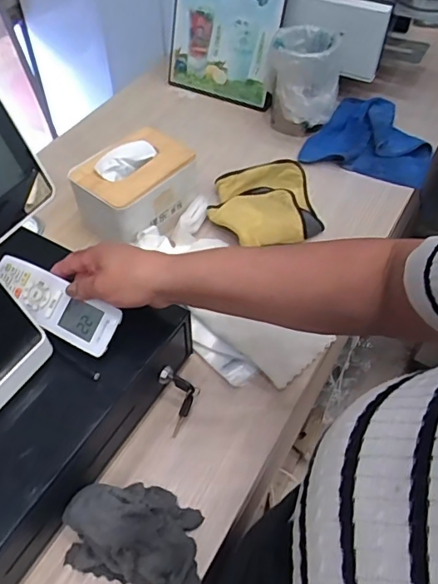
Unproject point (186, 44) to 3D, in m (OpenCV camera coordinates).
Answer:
(-0.063, -0.476, 0.964)

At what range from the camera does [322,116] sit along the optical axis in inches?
33.32

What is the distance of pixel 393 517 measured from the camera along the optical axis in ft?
0.801

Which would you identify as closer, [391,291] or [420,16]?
[391,291]

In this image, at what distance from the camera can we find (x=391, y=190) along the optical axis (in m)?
0.815

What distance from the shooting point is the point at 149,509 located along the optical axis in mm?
454

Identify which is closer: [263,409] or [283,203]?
[263,409]

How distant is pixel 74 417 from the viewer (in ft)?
1.524

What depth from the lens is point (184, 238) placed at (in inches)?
28.40

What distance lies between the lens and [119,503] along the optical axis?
17.14 inches

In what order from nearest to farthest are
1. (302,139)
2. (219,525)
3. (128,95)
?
1. (219,525)
2. (302,139)
3. (128,95)

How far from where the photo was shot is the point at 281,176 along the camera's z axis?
79.6cm

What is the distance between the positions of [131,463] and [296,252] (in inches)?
11.21

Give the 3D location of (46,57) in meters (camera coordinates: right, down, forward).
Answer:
(-0.724, -0.986, 2.088)

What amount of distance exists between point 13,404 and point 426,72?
96.5 centimetres

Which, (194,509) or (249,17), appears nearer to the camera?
(194,509)

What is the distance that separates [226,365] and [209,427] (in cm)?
7.6

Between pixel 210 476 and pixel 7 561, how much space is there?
20.5 centimetres

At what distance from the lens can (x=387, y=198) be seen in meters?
0.801

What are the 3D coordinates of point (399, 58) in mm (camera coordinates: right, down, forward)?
(330, -428, 937)

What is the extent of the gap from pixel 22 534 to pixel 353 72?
2.837ft

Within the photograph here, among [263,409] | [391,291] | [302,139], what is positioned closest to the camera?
[391,291]

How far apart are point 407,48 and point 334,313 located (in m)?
0.736
